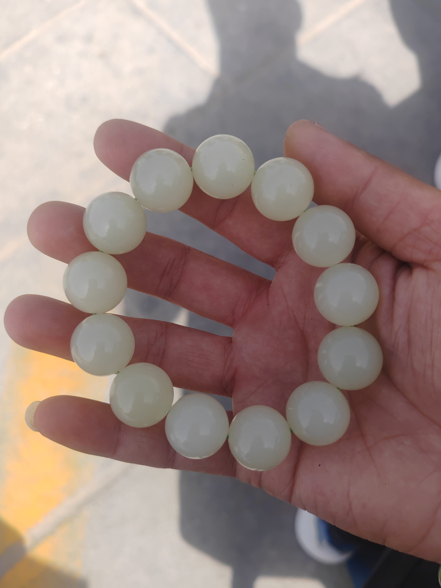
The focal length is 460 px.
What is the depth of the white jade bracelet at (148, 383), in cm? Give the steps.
Endpoints: (238, 137), (238, 463)
True size ≈ 9.9 cm
Apparent size = 463 - 137 = 326 px
Distance = focal length · true size / apparent size = 460 · 9.9 / 326 = 14.0 cm
